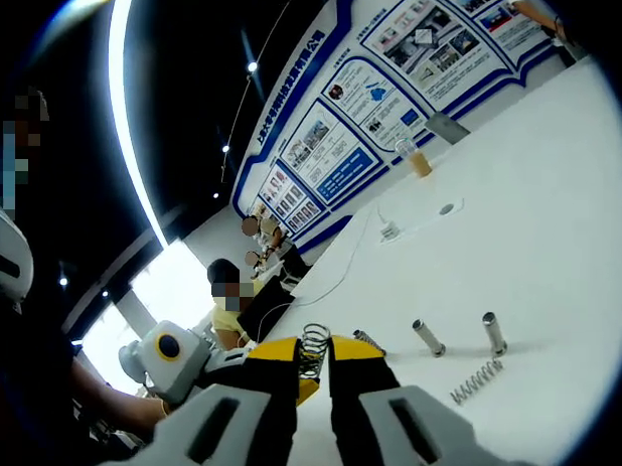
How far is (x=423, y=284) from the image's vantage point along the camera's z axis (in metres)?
0.294

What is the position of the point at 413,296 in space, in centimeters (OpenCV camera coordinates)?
(15.9, 9.8, 29.2)

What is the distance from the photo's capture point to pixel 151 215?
2.482 m

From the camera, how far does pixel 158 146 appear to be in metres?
2.234

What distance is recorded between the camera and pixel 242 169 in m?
3.799

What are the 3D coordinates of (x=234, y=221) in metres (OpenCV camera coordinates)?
(-1.903, -0.279, 4.999)

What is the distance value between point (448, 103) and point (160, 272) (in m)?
5.508

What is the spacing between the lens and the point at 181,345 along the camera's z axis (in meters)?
0.150

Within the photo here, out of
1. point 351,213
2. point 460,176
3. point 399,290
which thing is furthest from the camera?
point 351,213

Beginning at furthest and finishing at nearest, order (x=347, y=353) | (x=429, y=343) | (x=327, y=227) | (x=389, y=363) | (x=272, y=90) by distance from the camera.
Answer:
(x=327, y=227)
(x=272, y=90)
(x=389, y=363)
(x=429, y=343)
(x=347, y=353)

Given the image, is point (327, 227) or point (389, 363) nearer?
point (389, 363)

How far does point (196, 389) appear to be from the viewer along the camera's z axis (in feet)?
0.436

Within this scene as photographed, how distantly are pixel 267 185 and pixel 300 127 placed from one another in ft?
4.729

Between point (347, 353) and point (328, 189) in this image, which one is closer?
point (347, 353)

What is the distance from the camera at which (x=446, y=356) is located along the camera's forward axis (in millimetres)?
160

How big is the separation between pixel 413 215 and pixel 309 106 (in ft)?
7.430

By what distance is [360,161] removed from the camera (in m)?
2.366

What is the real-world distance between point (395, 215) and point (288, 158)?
261.9cm

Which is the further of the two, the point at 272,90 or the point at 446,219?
the point at 272,90

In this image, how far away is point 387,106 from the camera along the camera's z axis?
1742 mm

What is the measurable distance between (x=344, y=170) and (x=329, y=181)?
0.324 metres

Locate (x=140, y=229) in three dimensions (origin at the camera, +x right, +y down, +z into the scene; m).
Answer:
(-3.276, -0.082, 3.097)

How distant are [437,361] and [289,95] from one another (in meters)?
2.837
